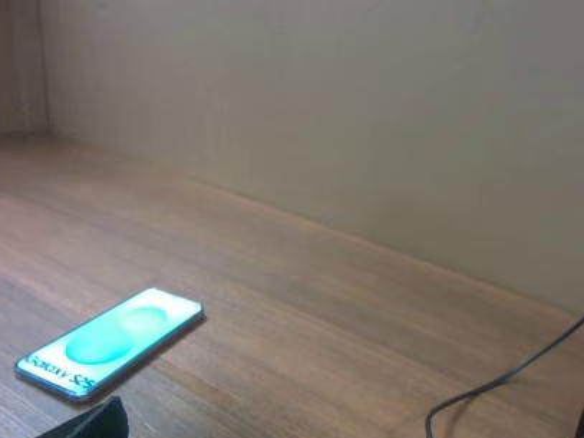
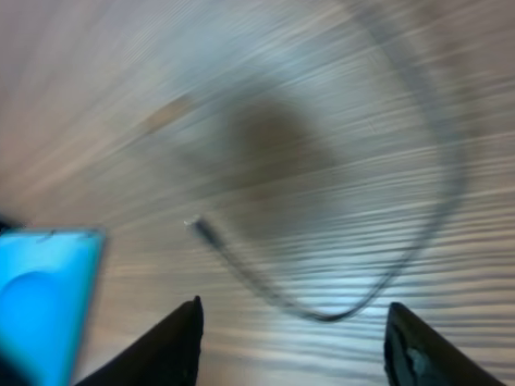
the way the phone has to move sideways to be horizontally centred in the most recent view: right.
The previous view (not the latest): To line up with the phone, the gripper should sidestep left.
